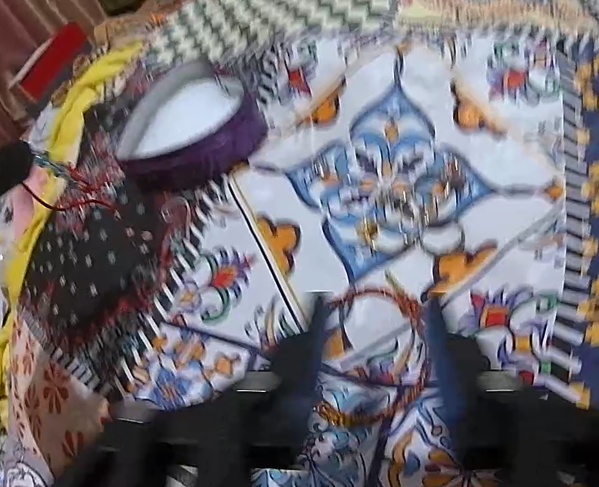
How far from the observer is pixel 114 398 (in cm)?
18.4

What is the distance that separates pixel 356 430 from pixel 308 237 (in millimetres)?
98

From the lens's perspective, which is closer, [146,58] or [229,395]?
[229,395]

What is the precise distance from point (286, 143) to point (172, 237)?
0.090 metres

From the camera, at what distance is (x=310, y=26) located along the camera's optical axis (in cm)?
25.4

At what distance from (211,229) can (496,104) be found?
17.4cm

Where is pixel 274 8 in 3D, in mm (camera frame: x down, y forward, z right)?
(-197, 297, -29)

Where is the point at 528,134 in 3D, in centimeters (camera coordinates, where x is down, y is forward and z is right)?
(-5.6, 17.9, 11.8)

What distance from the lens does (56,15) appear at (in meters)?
1.321

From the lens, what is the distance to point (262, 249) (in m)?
0.208

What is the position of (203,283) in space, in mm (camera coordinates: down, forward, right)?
(22, 210, -52)

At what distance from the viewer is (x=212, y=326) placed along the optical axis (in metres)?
0.193

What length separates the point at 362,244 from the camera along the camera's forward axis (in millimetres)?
193

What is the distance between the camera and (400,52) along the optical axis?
21.4 centimetres

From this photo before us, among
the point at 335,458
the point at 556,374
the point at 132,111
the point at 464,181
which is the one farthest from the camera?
the point at 132,111

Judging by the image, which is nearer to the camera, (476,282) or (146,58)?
(476,282)

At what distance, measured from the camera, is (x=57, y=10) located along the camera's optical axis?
1.308m

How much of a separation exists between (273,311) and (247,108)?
123mm

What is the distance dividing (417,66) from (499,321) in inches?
5.90

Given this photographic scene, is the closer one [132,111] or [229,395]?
[229,395]

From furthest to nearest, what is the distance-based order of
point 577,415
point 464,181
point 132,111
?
point 132,111 > point 464,181 > point 577,415

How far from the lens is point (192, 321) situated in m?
0.199

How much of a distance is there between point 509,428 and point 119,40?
102.0 centimetres
